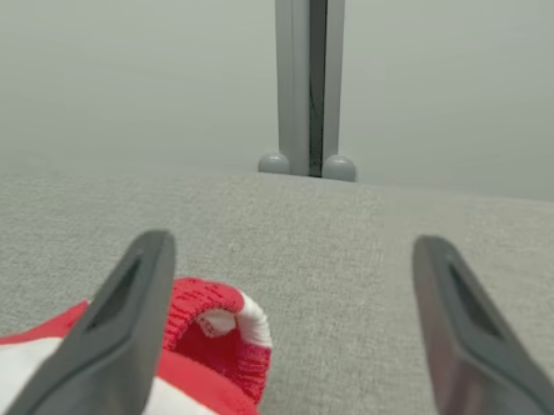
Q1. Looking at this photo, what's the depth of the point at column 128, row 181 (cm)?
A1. 40.6 centimeters.

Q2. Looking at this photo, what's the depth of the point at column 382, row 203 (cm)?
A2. 38.1 centimeters.

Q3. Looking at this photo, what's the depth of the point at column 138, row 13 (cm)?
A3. 68.1 centimeters.

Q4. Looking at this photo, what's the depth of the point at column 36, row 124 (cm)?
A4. 77.1 centimeters.

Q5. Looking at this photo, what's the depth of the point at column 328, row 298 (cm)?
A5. 28.7 centimeters.

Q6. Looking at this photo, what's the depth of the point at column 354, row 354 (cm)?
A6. 25.3 centimeters.

